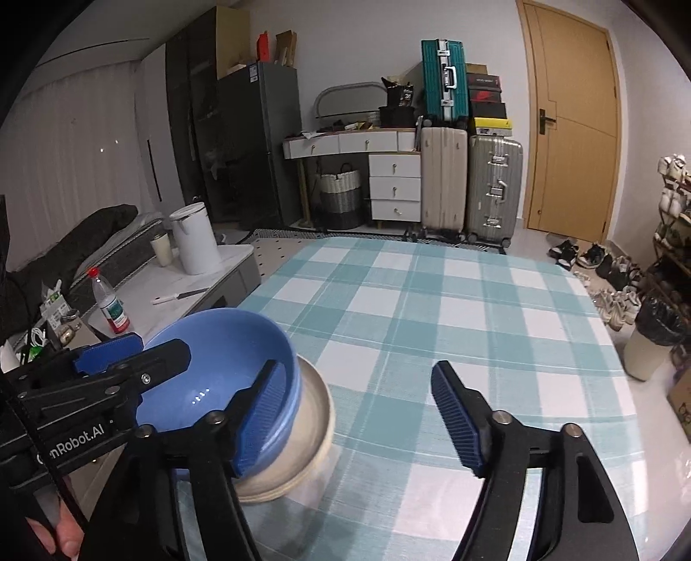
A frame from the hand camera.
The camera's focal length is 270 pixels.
**Question:** In three-dimensional space, how far apart are the spot at pixel (423, 234) and the spot at pixel (303, 201) (centimeters)?
**Answer:** approx. 98.9 cm

**Question:** In three-dimensional space, how far apart are the spot at pixel (565, 395) and the spot at pixel (379, 360) (centimeters)?
**Answer:** approx. 26.1 cm

**Question:** In three-dimensional space, how far apart are the spot at pixel (384, 489) and the spot at pixel (312, 321) (centimeters)?
**Answer:** approx. 27.2 cm

